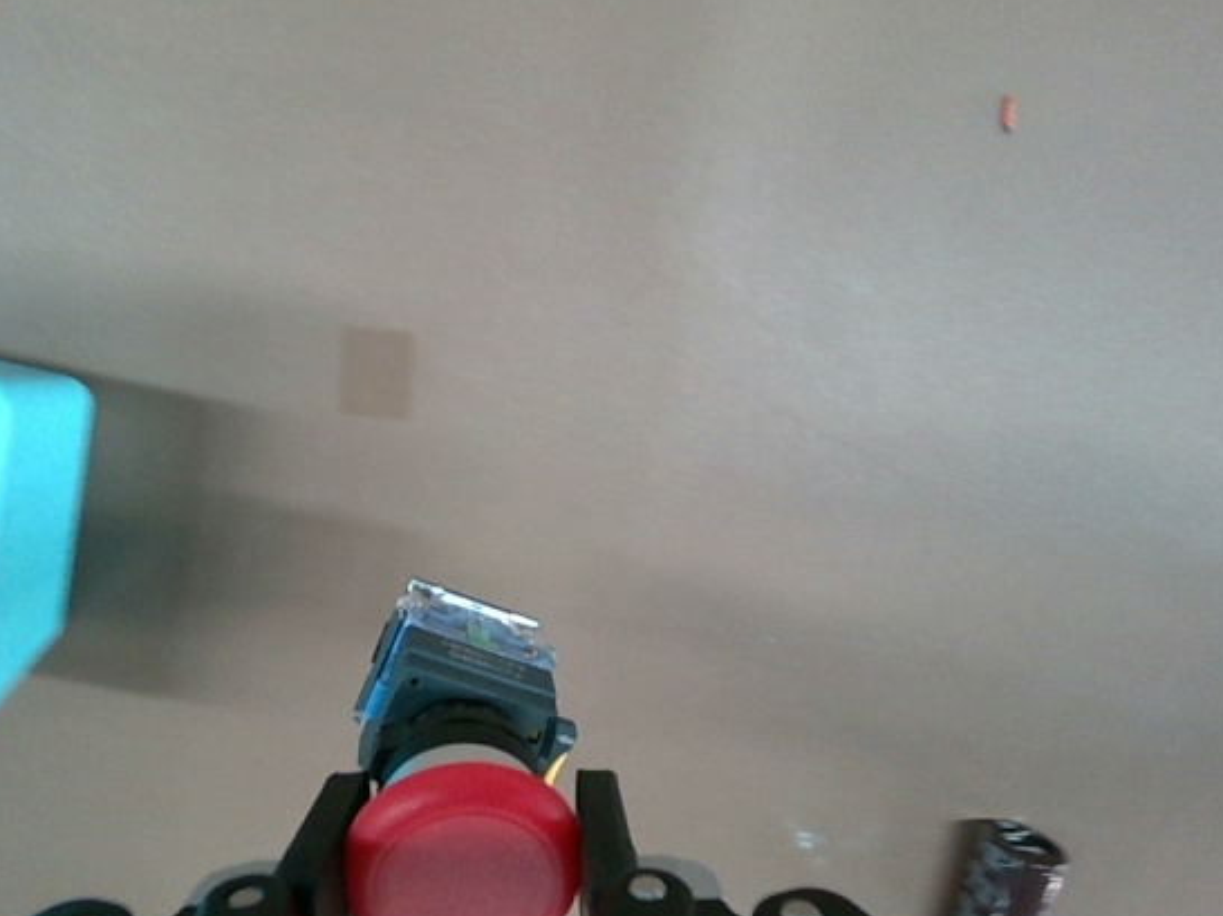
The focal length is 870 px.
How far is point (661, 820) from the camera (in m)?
0.334
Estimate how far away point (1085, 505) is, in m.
0.318
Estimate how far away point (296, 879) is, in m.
0.123
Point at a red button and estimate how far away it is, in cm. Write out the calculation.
Location: (462, 854)
Opposite edges: (348, 867), (579, 867)
Apparent size = 579 - 348 = 231 px
True size ~ 3.5 cm
Depth = focal length * true size / apparent size = 870 * 3.5 / 231 = 13.2 cm
